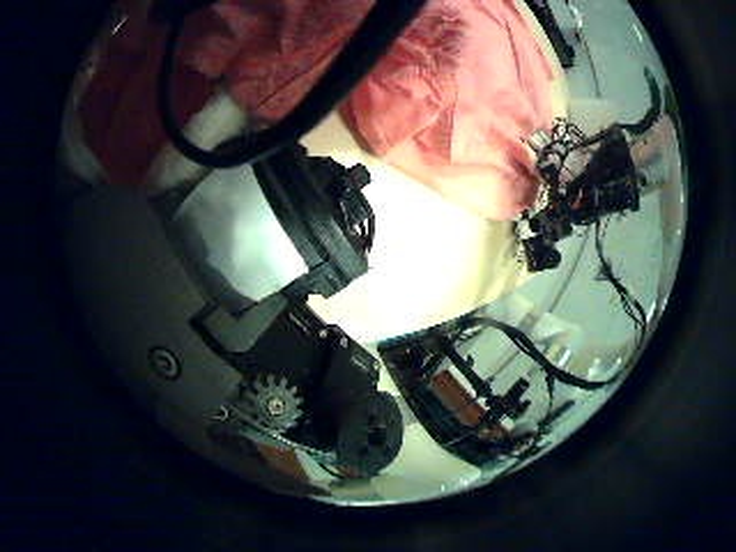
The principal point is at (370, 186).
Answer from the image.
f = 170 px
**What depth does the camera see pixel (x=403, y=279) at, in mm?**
159 mm

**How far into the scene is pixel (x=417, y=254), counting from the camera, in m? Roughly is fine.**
0.16 m

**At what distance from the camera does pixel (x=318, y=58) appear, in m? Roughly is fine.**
0.09 m

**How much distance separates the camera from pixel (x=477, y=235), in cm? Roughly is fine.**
19 cm

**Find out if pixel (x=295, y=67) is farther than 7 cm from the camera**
yes

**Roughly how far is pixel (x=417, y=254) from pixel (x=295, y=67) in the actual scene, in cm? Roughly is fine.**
18 cm

